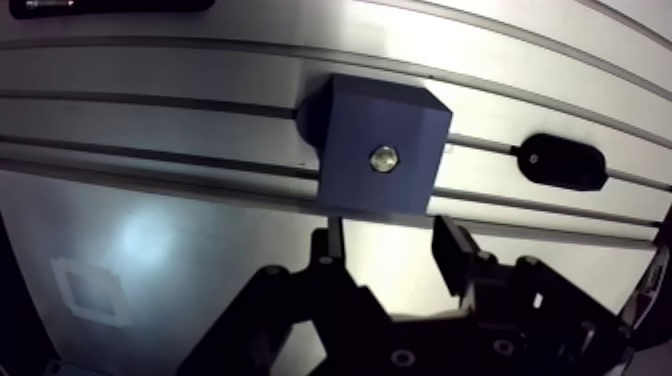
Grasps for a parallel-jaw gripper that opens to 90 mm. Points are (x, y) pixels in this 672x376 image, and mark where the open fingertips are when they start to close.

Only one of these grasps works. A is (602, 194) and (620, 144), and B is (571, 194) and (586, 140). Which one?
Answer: B

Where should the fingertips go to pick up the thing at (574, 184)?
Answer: [[556, 199], [580, 131]]

